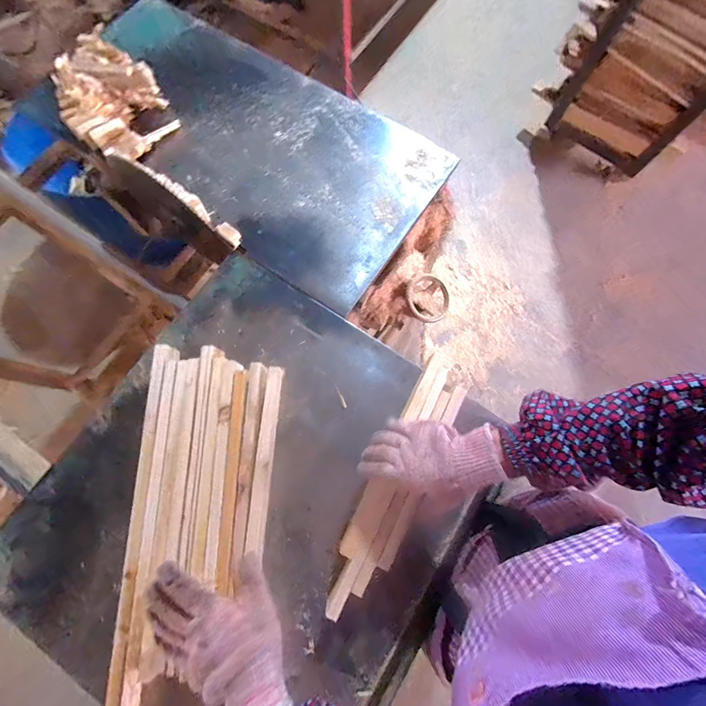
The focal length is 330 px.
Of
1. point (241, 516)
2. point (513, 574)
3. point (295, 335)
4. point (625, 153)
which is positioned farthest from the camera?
point (625, 153)

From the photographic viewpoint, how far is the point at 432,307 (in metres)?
0.683

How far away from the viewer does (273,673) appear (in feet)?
1.046

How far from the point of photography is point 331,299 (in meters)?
0.586

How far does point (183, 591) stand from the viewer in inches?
13.60

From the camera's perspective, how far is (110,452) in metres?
0.523

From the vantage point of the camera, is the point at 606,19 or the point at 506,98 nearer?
the point at 606,19

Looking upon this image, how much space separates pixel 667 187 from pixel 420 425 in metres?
1.815

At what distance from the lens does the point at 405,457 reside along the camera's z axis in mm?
409

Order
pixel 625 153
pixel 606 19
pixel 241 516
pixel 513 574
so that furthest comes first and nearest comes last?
pixel 625 153 → pixel 606 19 → pixel 241 516 → pixel 513 574

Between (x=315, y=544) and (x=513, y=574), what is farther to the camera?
(x=315, y=544)

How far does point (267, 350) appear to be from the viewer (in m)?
0.559

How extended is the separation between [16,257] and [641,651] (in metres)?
2.046

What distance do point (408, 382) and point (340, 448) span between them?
15.4cm

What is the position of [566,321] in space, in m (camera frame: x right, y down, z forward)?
(0.888, -0.131, 1.385)

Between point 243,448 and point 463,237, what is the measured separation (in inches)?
52.04

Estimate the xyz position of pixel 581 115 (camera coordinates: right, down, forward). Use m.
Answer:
(0.920, -0.959, 1.346)

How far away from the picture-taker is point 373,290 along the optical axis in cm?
64.6

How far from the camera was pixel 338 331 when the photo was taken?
0.570m

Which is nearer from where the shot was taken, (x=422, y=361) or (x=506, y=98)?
(x=422, y=361)

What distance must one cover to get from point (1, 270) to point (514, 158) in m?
2.272

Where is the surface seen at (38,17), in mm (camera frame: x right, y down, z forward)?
(-1180, -1259, 1251)

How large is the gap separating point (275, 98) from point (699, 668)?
35.74 inches
